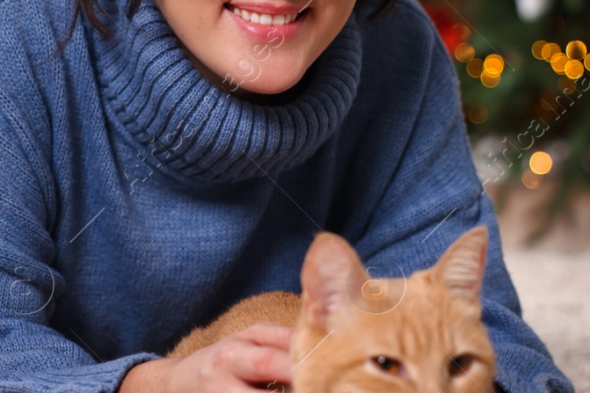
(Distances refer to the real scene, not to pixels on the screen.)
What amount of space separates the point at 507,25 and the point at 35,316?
5.52 feet

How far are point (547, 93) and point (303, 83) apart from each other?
62.2 inches

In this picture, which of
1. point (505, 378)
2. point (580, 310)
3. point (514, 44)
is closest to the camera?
point (505, 378)

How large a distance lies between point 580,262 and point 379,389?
1.85 metres

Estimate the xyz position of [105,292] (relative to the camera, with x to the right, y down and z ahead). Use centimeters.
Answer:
(-20, 10, 105)

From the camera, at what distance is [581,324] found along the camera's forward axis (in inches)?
69.1

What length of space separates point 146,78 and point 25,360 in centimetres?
28

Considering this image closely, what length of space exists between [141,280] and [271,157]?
7.6 inches

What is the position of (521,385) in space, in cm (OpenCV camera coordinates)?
(20, 17, 95)

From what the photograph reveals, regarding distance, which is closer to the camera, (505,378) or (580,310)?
(505,378)

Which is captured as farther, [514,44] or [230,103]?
[514,44]

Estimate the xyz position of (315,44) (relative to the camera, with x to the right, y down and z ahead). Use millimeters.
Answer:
(18, -140, 938)

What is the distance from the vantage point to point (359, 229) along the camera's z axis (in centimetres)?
115

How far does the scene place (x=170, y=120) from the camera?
0.96 meters

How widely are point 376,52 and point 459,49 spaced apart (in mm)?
1352

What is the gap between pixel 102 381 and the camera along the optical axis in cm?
84

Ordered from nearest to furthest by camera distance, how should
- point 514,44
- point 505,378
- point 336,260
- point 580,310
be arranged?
point 336,260, point 505,378, point 580,310, point 514,44

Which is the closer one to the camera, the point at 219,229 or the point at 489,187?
the point at 219,229

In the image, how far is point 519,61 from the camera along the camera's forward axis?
2355 millimetres

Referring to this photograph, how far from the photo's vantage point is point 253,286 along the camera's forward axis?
1.12 meters

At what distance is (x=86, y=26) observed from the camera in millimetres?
1017

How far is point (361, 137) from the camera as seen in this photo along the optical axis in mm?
1152

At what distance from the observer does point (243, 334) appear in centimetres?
77
